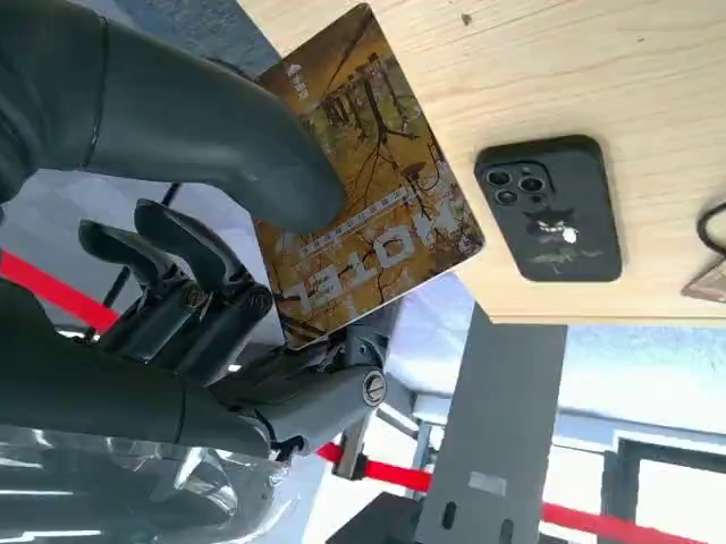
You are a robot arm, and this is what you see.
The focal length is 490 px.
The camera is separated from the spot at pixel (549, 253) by 37.4 centimeters.
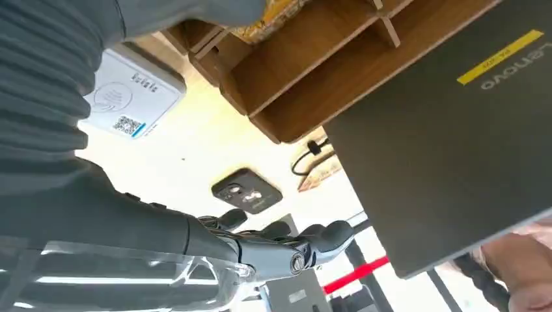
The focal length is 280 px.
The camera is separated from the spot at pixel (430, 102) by 29.2 centimeters.
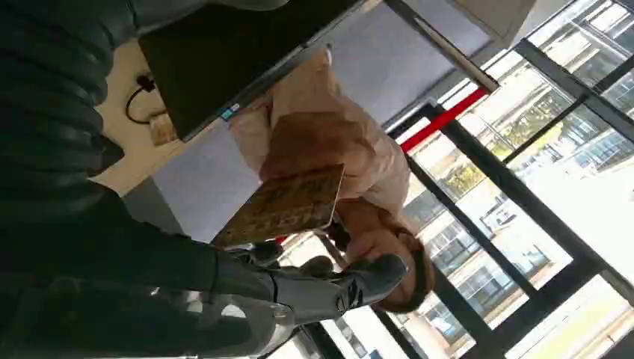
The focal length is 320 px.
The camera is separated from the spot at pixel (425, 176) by 361.0 centimeters.
